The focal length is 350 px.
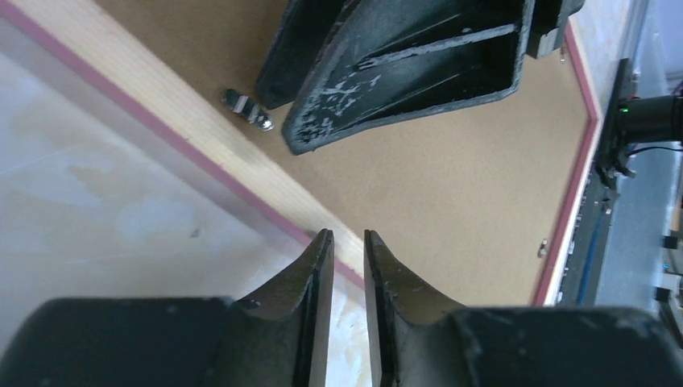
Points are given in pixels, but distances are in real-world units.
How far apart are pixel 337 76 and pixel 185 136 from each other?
0.05 m

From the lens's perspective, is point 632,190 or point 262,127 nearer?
point 262,127

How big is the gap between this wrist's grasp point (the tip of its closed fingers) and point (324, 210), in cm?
1.7

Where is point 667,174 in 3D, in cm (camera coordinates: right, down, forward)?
(72.3, -4.3, 77.6)

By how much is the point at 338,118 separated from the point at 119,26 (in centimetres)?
7.1

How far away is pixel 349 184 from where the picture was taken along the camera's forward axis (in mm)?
177

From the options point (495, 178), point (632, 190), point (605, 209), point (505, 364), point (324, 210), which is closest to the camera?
point (505, 364)

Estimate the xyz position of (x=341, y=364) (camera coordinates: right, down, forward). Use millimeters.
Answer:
(-3, 94, 191)

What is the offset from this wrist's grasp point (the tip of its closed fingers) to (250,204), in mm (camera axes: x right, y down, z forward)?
(-43, -15, 4)

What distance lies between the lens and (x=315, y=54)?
5.26 inches

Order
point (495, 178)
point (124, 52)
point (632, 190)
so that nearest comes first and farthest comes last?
1. point (124, 52)
2. point (495, 178)
3. point (632, 190)

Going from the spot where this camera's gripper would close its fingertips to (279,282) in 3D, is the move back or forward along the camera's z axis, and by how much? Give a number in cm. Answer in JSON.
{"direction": "back", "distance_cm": 5.9}

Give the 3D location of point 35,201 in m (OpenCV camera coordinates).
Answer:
(-0.097, 0.002, 0.107)

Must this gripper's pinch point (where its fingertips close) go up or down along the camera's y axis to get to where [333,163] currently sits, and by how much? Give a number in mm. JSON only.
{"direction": "up", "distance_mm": 34}

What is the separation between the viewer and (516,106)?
0.976ft

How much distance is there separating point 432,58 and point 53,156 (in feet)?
0.41

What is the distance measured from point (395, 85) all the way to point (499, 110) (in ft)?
0.64

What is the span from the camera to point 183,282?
13.6 cm

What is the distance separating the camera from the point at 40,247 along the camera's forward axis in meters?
0.11

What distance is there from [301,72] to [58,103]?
8.1cm

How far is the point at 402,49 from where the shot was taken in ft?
0.34

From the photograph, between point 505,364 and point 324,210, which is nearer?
point 505,364

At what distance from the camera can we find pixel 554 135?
34.9 centimetres

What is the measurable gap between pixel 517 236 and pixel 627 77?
390 millimetres

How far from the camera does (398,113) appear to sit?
120mm

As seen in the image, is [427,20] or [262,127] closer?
[427,20]

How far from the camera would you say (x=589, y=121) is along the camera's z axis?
16.24 inches
